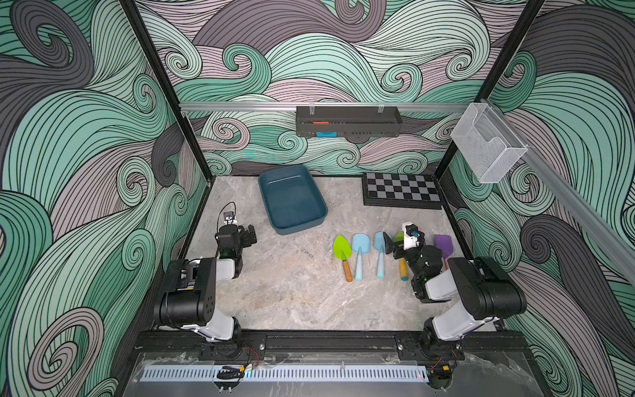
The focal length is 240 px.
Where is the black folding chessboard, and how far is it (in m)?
(397, 190), 1.125 m
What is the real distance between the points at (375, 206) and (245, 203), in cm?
60.2
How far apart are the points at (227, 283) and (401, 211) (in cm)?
79.2
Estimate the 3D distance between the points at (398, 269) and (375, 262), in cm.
8.4
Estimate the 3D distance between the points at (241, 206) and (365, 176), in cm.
61.2
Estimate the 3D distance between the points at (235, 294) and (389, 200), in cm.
74.9
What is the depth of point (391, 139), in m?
1.122
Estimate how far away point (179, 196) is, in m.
1.015
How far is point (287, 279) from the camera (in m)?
0.895
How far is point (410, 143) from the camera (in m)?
1.131
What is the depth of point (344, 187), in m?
1.200
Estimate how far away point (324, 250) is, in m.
0.967
